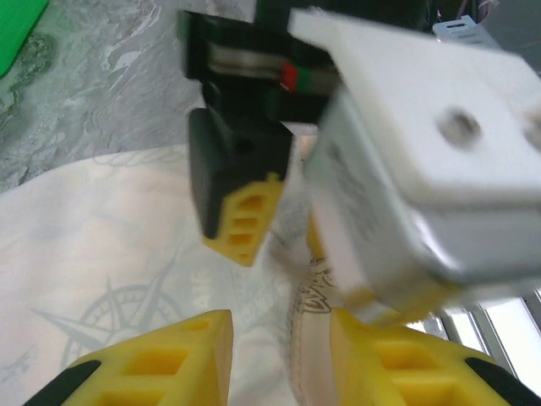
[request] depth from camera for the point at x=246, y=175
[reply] 103 millimeters.
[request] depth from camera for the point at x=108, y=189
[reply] 242 millimeters.
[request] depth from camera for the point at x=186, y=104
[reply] 285 millimeters.
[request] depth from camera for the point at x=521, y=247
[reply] 45 millimeters.
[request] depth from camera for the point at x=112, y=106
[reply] 295 millimeters.
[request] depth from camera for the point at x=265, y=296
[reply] 187 millimeters.
